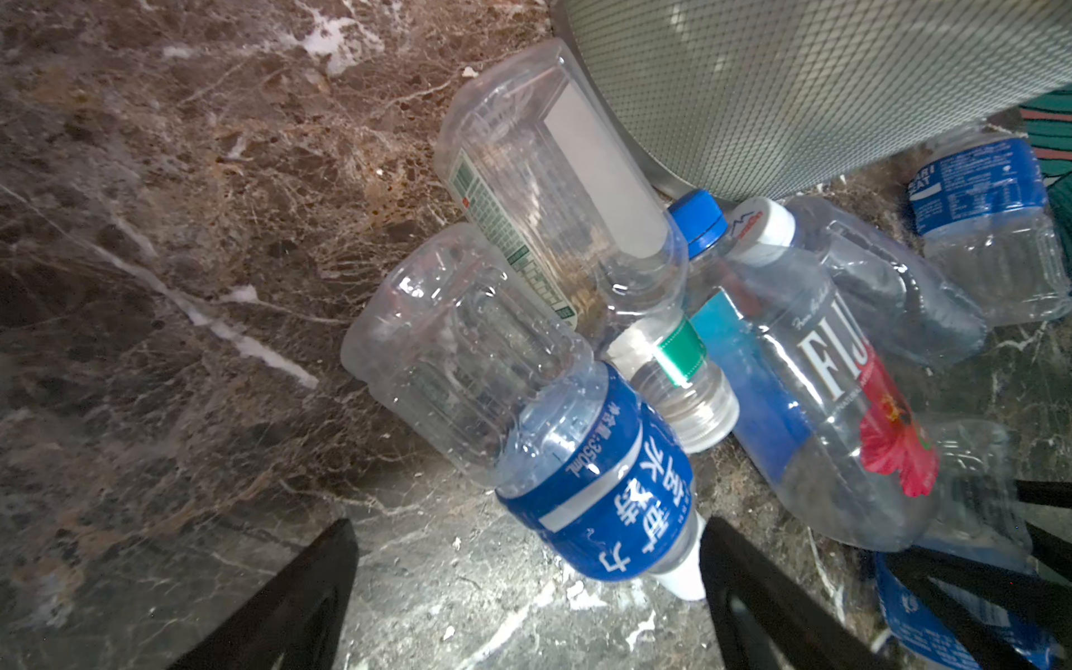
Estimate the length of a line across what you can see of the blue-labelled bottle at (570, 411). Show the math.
Real span: about 5.5 cm
Edge pixels: (493, 487), (614, 369)
Span in the image = sqrt((614 - 493)^2 + (487 - 369)^2) = 169 px
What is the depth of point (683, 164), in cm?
20.3
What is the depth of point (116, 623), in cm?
12.0
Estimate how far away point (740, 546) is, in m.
0.08
